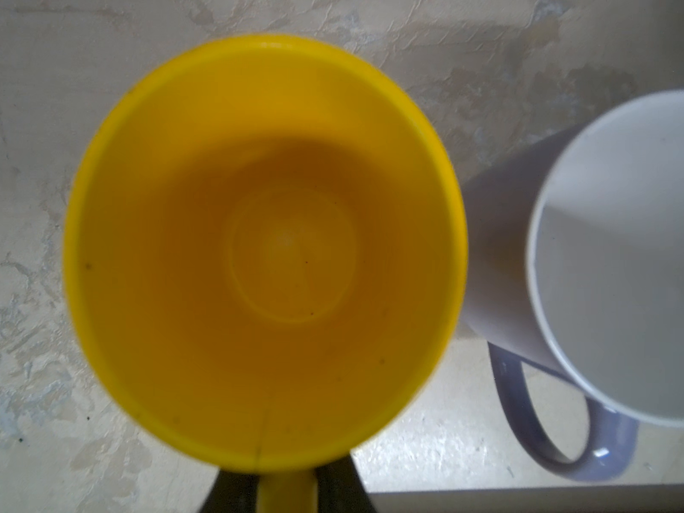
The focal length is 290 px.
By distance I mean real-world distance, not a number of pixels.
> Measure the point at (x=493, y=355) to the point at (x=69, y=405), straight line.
About 9.4 inches
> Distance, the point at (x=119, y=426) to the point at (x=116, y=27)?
About 8.8 inches
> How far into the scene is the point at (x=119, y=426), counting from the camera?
About 6.1 inches
